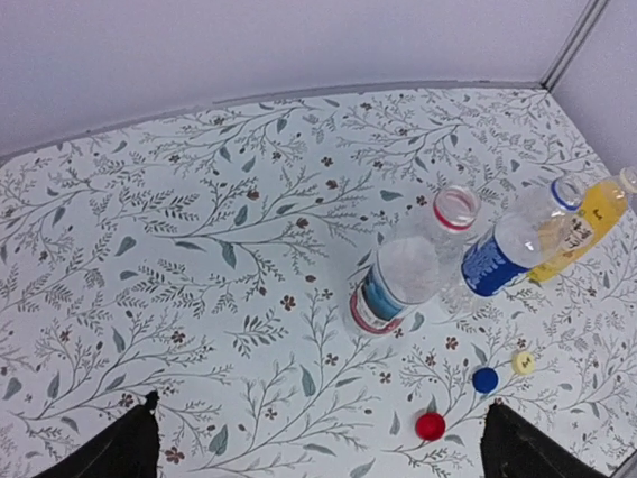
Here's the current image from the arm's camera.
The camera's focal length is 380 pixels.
80cm — is the spot at pixel column 116, row 9 closer than that to the camera? Yes.
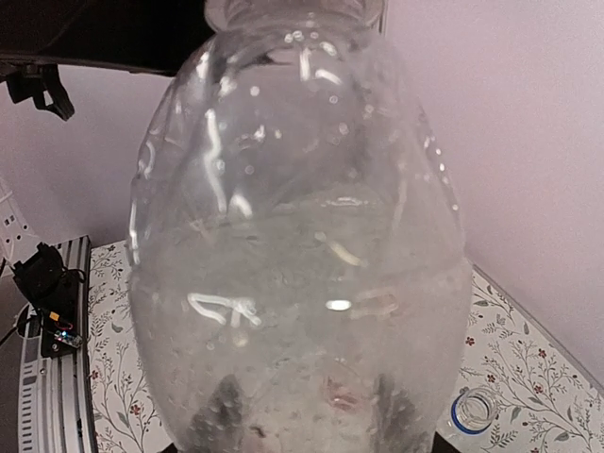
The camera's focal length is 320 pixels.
20cm — is the spot at pixel column 413, row 40 closer than that to the camera? No.
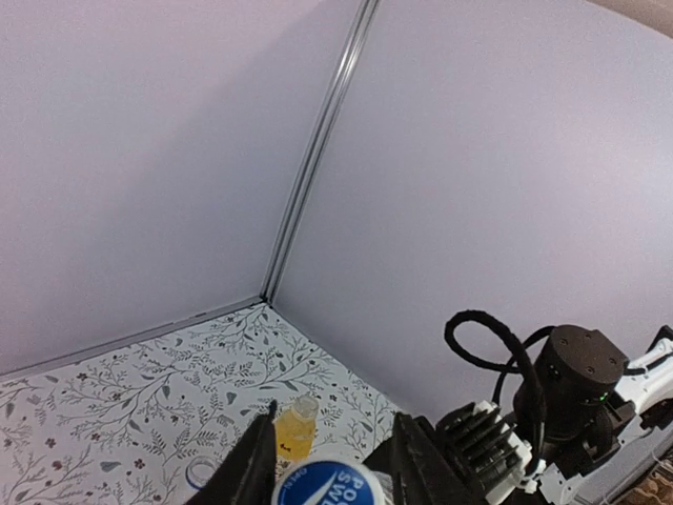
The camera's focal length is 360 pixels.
80cm — is the spot at pixel column 233, row 58 closer than that to the camera? Yes.
